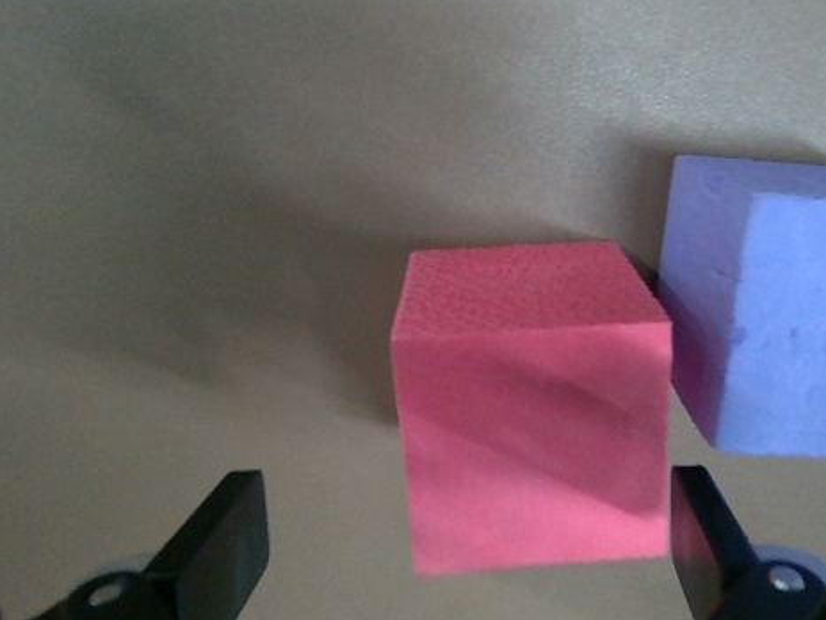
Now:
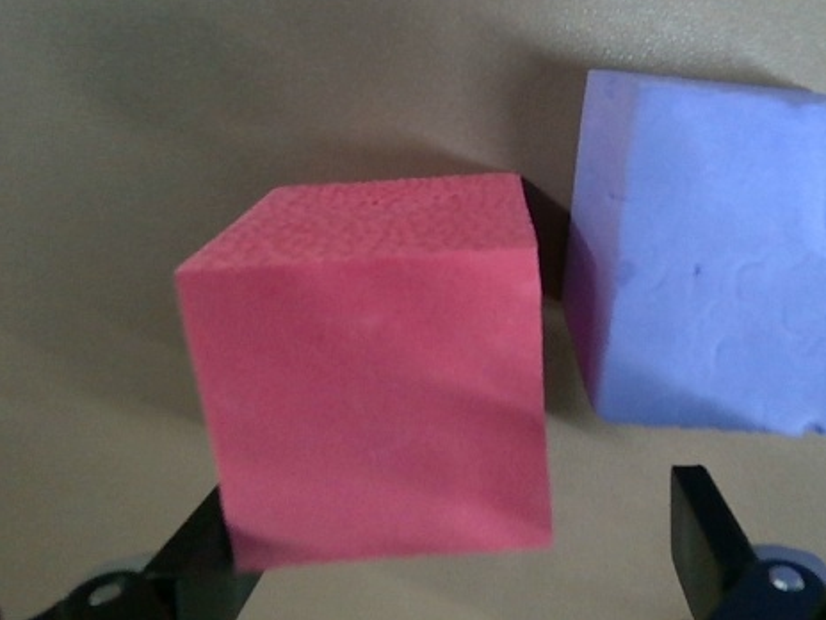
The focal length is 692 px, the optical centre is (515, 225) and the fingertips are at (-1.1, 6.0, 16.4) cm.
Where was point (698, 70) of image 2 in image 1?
[767, 153]
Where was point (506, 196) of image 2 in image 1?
[619, 268]
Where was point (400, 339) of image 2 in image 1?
[562, 391]
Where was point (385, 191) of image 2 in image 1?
[511, 259]
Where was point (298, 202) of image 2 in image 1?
[443, 268]
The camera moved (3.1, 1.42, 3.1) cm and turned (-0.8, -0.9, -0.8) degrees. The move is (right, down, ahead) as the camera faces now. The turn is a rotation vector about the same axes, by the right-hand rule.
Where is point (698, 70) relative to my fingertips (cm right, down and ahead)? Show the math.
Same point in image 1: (767, 153)
Lens distortion: small
Without the rotation = (767, 153) rotated by (0.8, 0.9, 0.8) degrees = (781, 146)
Parallax in x = 781 - 698 = 83 px
Pixels from centre = 781 - 515 = 266 px
Depth = (focal length * move right - pixels from centre * move ahead) / parallax = (692 * 3.1 - 266 * 3.1) / 83 = (2145.2 - 824.6) / 83 = 1320.6 / 83 = 15.9 cm
Right of the camera = (x - centre x) * depth / focal length = (698 - 515) * 15.9 / 692 = 4.2 cm
Down from the camera = (y - centre y) * depth / focal length = (70 - 225) * 15.9 / 692 = -3.6 cm
Offset = (right, down, depth) - fingertips = (4.2, -3.6, 15.9) - (-1.1, 6.0, 16.4) = (5.3, -9.6, -0.5) cm
Would closing now pinch that exact spot? no
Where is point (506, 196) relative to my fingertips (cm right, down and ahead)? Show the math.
Same point in image 1: (619, 268)
Lens distortion: small
Without the rotation = (619, 268) rotated by (0.8, 0.9, 0.8) degrees = (630, 260)
Parallax in x = 630 - 506 = 124 px
Pixels from centre = 630 - 515 = 115 px
Depth = (focal length * move right - pixels from centre * move ahead) / parallax = (692 * 3.1 - 115 * 3.1) / 124 = (2145.2 - 356.5) / 124 = 1788.7 / 124 = 14.4 cm
Right of the camera = (x - centre x) * depth / focal length = (506 - 515) * 14.4 / 692 = -0.2 cm
Down from the camera = (y - centre y) * depth / focal length = (196 - 225) * 14.4 / 692 = -0.6 cm
Offset = (right, down, depth) - fingertips = (-0.2, -0.6, 14.4) - (-1.1, 6.0, 16.4) = (0.9, -6.6, -2.0) cm
Would closing now pinch that exact spot? no
